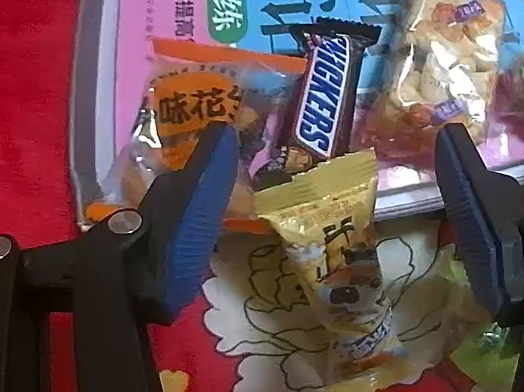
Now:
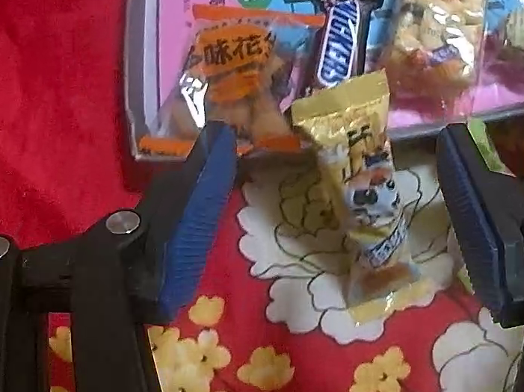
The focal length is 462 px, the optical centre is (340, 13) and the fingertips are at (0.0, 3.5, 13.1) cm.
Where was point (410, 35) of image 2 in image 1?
[409, 86]
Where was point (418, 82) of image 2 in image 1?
[417, 140]
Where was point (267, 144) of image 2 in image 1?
[232, 224]
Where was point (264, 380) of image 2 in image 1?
out of view
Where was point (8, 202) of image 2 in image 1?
out of view
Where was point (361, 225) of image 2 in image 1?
[340, 321]
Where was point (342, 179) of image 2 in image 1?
[317, 278]
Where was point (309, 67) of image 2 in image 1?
[287, 118]
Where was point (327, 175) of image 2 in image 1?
[299, 270]
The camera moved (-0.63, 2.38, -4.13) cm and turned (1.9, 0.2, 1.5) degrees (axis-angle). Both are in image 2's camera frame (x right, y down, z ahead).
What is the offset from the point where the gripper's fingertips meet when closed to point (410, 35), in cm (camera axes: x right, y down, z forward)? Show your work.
In image 1: (409, 86)
Lens distortion: small
Corrected for the turn = (409, 86) rotated by (-1.9, -0.2, -1.5) degrees = (410, 100)
Parallax in y = 100 - 35 = 65 px
Pixels from centre = 100 - 13 = 87 px
Depth = (focal length * move down - pixels from centre * move ahead) / parallax = (462 * 2.38 - 87 * (-4.13)) / 65 = (1099.56 - (-359.31)) / 65 = 1458.87 / 65 = 22.4 cm
Right of the camera = (x - centre x) * depth / focal length = (410 - 340) * 22.4 / 462 = 3.4 cm
Down from the camera = (y - centre y) * depth / focal length = (35 - 13) * 22.4 / 462 = 1.1 cm
Offset = (right, down, depth) - fingertips = (3.4, 1.1, 22.4) - (0.0, 3.5, 13.1) = (3.4, -2.4, 9.3) cm
Would the fingertips close on that exact spot? no
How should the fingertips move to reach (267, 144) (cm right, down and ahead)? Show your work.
In image 1: (232, 224)
Lens distortion: too large to triangulate
Depth: about 18.3 cm
Right of the camera: about -3.0 cm
Down from the camera: about 5.4 cm
Offset = (right, down, depth) - fingertips = (-3.0, 5.4, 18.3) - (0.0, 3.5, 13.1) = (-3.0, 1.9, 5.2) cm
Would the fingertips close on that exact spot? no
